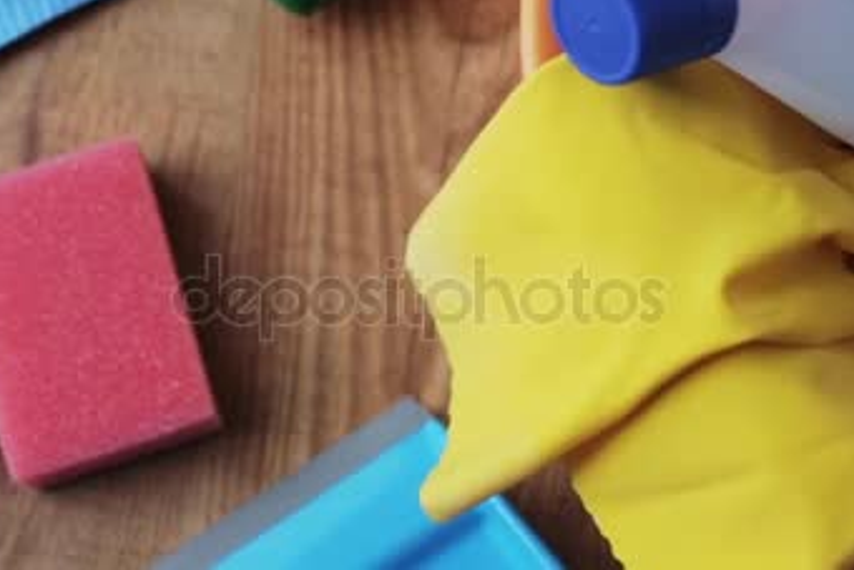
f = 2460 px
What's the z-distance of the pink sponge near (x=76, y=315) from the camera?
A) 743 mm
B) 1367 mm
A)
